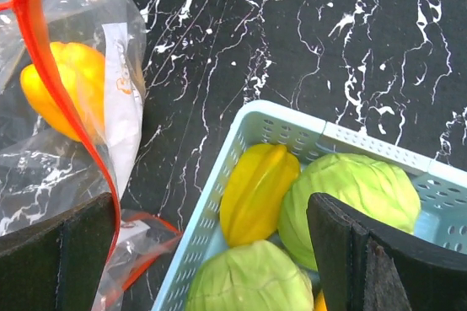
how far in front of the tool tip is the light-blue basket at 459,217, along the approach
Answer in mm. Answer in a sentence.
Measured along the approach axis, the fingertips are short of the light-blue basket at 459,217 by 52 mm.
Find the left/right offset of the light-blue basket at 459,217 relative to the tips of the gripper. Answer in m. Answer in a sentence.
Measured left/right from the fingertips, the light-blue basket at 459,217 sits 0.200 m right.
